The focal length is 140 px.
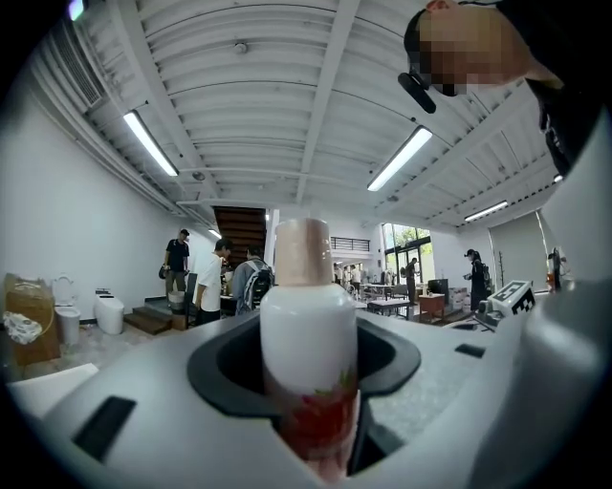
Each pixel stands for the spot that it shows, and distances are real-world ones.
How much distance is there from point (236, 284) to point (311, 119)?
193.2cm

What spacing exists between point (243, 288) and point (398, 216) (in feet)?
12.322

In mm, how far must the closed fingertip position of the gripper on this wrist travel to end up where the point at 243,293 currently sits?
1597

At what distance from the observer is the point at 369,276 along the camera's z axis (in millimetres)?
4917

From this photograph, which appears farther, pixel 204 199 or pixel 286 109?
pixel 204 199

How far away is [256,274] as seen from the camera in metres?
1.504

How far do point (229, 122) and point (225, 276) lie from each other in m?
3.014

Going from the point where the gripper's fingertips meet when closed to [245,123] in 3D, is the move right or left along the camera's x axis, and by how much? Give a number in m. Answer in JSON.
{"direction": "left", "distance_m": 0.706}

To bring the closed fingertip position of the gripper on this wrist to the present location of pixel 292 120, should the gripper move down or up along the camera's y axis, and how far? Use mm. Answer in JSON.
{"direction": "up", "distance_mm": 1436}

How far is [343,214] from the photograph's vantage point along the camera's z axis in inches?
120.23

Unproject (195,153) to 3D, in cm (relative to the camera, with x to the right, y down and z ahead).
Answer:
(-160.4, -130.9, 161.6)

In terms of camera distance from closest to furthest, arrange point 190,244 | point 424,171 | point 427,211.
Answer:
point 424,171
point 427,211
point 190,244

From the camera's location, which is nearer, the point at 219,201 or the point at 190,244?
the point at 219,201

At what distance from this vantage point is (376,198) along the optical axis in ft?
9.281

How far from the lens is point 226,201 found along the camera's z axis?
2.723 metres

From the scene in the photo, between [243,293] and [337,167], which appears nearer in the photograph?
[243,293]

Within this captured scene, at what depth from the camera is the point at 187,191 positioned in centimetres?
246.8

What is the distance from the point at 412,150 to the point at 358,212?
1955 mm

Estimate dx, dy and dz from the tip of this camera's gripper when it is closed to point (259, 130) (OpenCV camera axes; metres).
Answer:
(-0.555, -1.426, 1.352)

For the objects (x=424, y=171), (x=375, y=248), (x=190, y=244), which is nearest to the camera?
(x=424, y=171)

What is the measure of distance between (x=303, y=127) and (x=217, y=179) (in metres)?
1.882

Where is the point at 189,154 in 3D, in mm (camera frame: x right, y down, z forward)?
(-1609, -1234, 1511)

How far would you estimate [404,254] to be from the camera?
16.347 feet

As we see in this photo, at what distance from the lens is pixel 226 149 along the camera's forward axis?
1707 mm

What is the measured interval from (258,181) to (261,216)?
3.467 feet

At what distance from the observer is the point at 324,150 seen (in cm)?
176.5

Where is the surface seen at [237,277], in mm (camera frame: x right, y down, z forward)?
(-750, 407, 1508)
